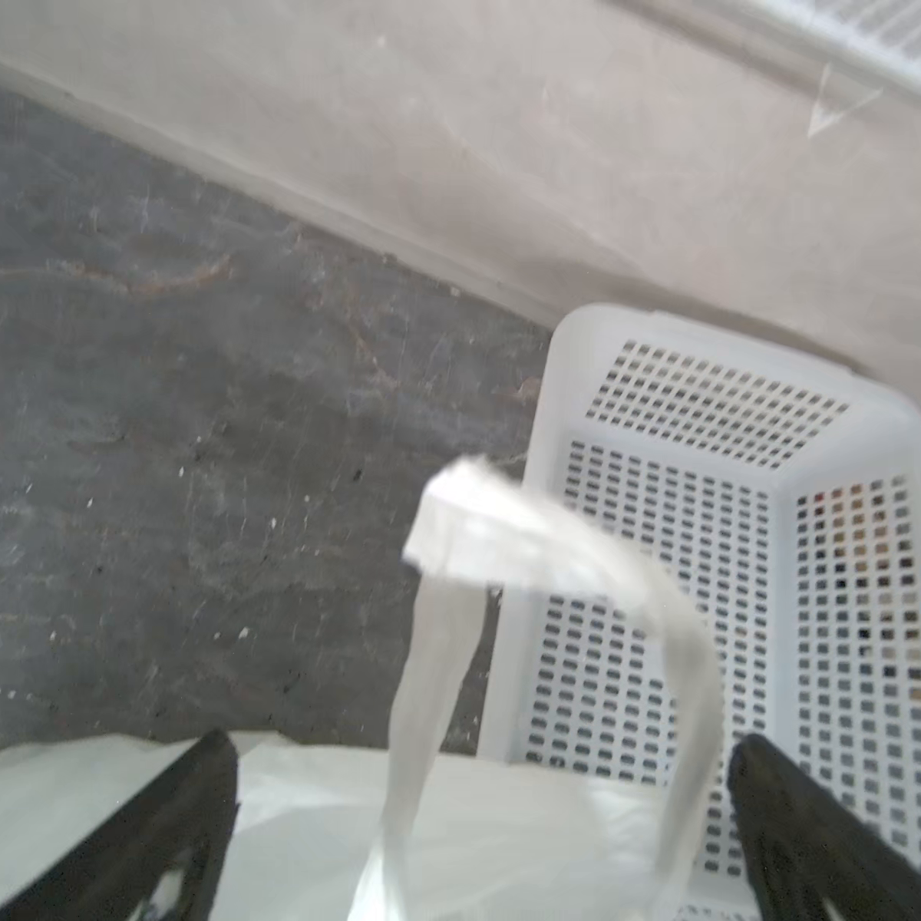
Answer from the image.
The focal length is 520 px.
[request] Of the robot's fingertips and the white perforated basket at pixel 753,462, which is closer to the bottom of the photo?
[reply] The robot's fingertips.
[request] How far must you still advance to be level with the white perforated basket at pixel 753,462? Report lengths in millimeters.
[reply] 307 millimeters.
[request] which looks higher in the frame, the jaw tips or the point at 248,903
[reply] The jaw tips.
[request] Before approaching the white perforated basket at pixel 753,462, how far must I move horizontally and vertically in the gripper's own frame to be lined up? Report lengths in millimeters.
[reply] Right 204 millimeters, down 96 millimeters.
